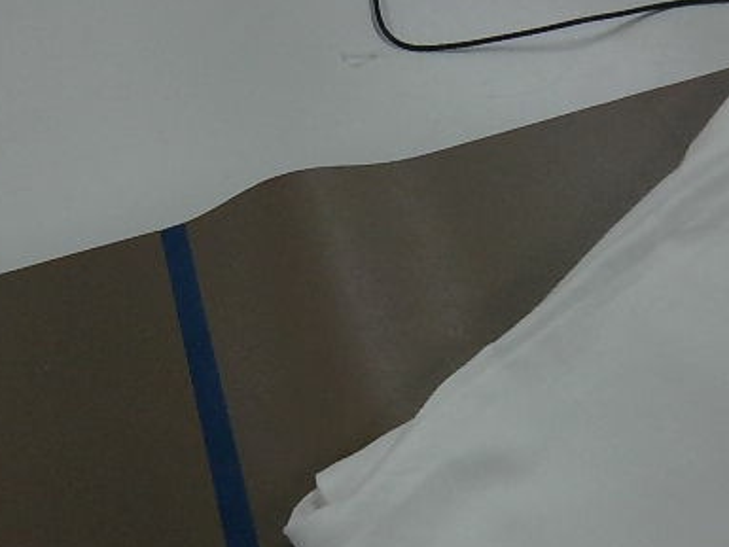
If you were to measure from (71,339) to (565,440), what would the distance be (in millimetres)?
180

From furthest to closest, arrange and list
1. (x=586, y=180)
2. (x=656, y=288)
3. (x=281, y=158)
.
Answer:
1. (x=281, y=158)
2. (x=586, y=180)
3. (x=656, y=288)

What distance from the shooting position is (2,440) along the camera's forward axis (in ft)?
0.994

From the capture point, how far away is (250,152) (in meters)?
0.507

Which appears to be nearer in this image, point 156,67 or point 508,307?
point 508,307

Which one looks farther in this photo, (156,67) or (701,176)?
(156,67)

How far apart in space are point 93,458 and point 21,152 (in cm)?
28.4

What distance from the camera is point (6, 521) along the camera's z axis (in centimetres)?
28.6

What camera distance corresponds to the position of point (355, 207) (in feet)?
1.132

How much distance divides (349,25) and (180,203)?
0.163 meters

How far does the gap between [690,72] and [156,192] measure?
0.312 metres

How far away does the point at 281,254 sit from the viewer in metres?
0.336

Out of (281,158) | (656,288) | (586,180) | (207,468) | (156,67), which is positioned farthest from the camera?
(156,67)

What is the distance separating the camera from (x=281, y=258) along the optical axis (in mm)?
335

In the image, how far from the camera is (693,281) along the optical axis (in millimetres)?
314

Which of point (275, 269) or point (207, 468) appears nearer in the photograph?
point (207, 468)

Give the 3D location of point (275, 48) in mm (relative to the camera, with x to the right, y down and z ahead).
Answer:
(-55, -139, 552)

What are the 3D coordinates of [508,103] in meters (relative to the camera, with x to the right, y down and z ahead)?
(0.082, -0.098, 0.511)

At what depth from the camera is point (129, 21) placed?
0.578 metres

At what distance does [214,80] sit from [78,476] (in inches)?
12.18

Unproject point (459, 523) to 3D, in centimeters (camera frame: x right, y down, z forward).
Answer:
(3.0, 7.8, 27.3)

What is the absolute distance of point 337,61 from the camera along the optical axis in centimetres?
54.2

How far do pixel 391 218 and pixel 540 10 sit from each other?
0.271 meters
